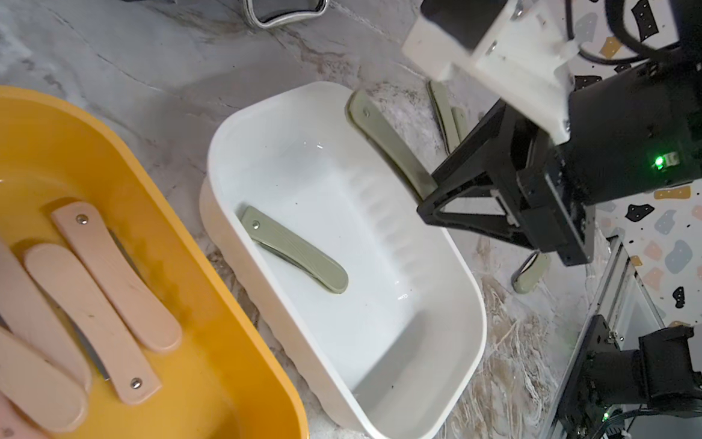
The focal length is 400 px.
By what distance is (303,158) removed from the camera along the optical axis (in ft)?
1.161

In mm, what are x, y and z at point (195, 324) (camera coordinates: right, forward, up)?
(-96, 254, -62)

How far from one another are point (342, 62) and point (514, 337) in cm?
34.7

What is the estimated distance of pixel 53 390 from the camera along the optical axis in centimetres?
20.3

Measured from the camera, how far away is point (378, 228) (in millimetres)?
371

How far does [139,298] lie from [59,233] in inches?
2.19

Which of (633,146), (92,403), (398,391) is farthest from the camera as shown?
(398,391)

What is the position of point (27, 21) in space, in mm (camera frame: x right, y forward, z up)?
(-202, 271, 115)

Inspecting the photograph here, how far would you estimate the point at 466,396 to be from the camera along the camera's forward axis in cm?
38.8

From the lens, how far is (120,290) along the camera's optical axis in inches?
9.55

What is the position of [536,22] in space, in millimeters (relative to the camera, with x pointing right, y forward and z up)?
(84, 183, 82)

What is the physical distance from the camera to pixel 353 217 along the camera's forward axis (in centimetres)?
36.7

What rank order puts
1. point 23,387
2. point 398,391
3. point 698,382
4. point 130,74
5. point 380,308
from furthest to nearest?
point 698,382 > point 380,308 > point 398,391 > point 130,74 > point 23,387

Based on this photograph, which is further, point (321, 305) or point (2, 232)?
point (321, 305)

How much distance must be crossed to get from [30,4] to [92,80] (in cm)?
5.4

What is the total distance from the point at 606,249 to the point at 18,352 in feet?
2.534

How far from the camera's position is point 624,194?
7.66 inches

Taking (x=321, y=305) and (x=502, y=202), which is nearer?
(x=502, y=202)

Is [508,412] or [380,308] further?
[508,412]

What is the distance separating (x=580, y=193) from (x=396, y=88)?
30.4 centimetres

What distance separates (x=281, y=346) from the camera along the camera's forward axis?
295mm

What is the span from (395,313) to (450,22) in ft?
0.803

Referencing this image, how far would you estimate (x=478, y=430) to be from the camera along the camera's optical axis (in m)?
0.383
